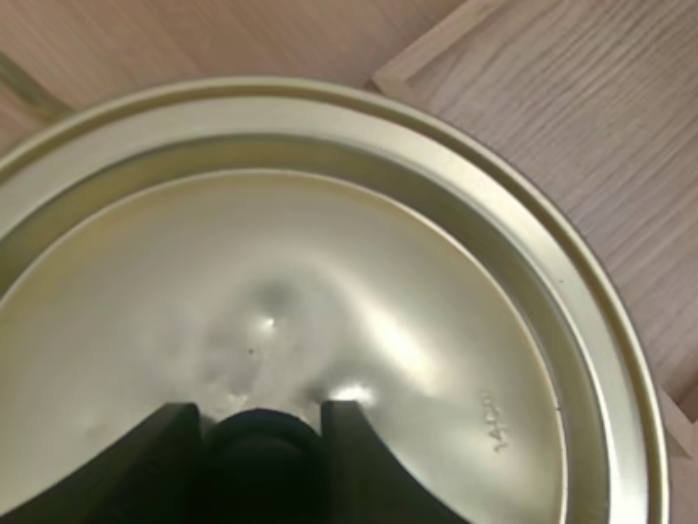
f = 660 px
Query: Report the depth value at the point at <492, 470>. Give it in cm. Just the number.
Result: 14.7
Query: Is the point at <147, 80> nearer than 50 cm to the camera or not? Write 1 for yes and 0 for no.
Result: 1
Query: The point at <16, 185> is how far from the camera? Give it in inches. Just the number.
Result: 5.2
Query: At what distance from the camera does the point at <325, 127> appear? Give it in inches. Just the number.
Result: 5.7
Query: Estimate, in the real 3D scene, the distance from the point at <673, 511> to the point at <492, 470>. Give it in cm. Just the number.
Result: 12.5
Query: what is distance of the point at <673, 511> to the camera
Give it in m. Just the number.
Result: 0.232
